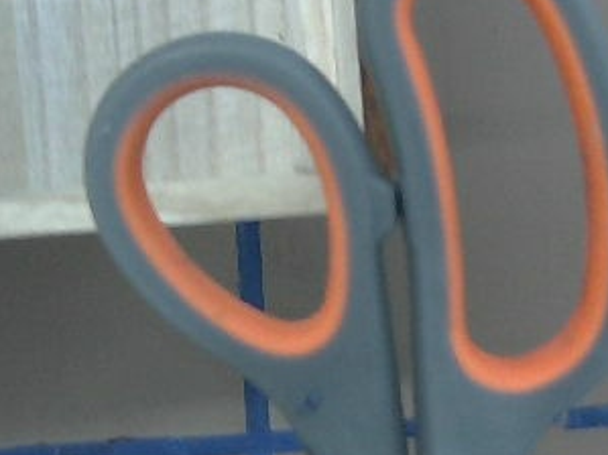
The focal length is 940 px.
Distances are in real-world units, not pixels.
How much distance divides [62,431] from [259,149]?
203 mm

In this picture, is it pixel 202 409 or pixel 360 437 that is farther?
pixel 202 409

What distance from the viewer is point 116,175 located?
0.13 metres

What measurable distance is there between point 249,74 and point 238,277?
0.918 feet

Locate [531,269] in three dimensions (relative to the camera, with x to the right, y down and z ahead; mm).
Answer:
(100, 18, 409)

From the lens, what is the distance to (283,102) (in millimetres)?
130

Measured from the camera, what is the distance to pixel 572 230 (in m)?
0.41

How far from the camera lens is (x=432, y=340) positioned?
0.13 meters

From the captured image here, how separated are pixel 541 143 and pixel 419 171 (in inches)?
11.37

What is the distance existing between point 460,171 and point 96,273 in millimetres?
161

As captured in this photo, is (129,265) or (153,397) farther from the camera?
(153,397)

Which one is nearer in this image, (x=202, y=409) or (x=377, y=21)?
(x=377, y=21)

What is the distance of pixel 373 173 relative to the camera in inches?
5.18

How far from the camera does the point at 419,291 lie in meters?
0.13

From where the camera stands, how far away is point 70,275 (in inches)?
15.80

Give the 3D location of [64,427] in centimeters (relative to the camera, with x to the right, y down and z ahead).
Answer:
(-10.1, 8.4, 40.7)

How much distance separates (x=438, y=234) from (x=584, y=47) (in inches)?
1.47

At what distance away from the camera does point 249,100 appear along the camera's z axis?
259mm

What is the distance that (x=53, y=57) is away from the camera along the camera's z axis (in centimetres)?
28.8

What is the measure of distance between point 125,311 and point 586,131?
292mm

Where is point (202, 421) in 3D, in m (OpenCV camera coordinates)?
(-0.043, 0.083, 0.409)
